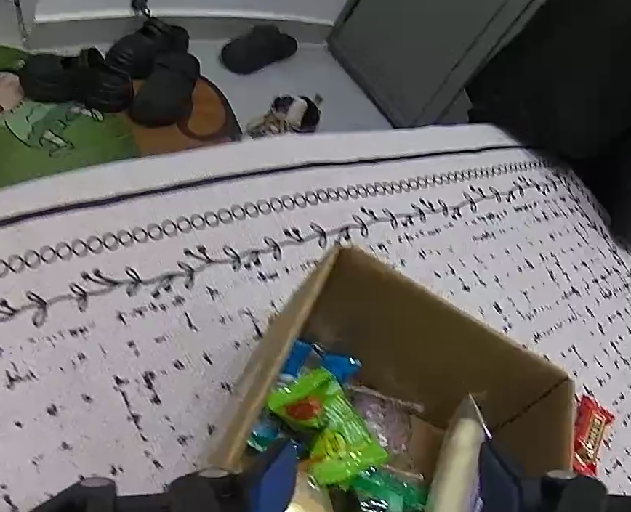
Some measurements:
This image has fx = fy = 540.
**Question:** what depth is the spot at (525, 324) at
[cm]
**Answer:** ~43.3cm

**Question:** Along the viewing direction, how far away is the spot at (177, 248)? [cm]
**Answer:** ~35.2cm

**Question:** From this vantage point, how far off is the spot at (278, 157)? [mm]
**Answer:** ~435mm

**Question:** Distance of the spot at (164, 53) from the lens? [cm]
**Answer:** ~117.0cm

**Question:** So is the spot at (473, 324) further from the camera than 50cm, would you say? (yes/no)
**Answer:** No

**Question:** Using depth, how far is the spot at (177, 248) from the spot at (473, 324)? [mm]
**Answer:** ~195mm

